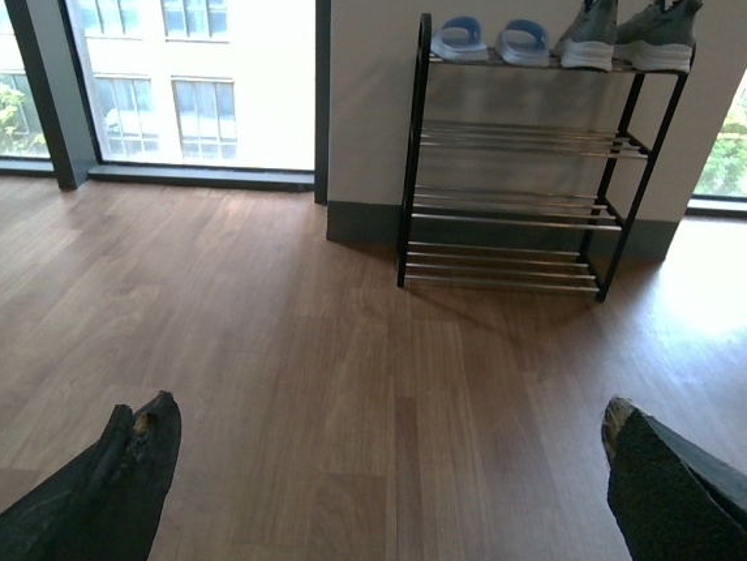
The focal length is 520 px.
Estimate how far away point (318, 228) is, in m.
1.38
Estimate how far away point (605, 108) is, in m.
1.14
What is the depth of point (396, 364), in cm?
92.2
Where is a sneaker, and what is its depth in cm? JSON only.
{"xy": [655, 39], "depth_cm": 89.2}
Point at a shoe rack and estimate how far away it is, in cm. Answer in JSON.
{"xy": [567, 270], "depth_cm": 120.5}
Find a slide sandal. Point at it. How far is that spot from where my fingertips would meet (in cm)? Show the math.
Where the fingertips would meet: at (384, 410), depth ≈ 10.2 cm
Slide sandal: at (458, 42), depth ≈ 100.6 cm
Ahead = object depth - fingertip depth = 100.6 - 10.2 = 90.4 cm
Right of the fingertips ≈ 22.3 cm
Down from the fingertips ≈ -52.3 cm
Total distance = √(ahead² + right² + down²) = √(90.4² + 22.3² + (-52.3)²) = 106.8 cm
